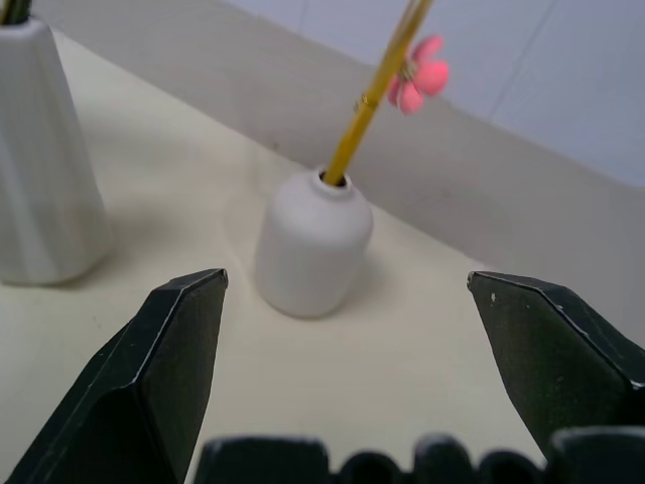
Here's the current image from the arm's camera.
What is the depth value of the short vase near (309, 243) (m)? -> 0.238 meters
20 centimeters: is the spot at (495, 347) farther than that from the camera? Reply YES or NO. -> NO
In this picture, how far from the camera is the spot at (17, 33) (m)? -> 0.171 meters
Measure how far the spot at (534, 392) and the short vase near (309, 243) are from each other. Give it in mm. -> 171 millimeters
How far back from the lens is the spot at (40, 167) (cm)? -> 20.2 centimeters
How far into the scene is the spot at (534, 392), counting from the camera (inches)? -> 3.0 inches
